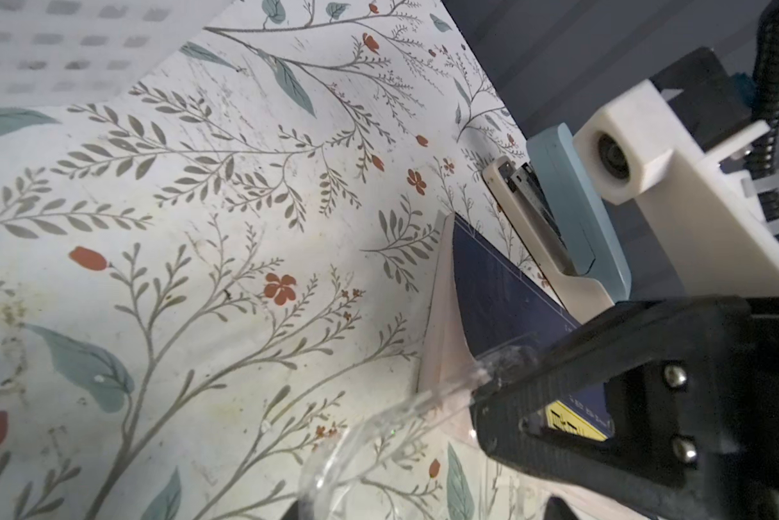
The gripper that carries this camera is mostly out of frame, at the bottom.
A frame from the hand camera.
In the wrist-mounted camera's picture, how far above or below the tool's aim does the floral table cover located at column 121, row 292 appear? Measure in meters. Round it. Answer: 0.02 m up
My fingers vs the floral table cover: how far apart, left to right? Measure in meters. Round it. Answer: 0.10 m to the left
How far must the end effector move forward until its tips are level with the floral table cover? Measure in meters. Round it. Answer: about 0.06 m
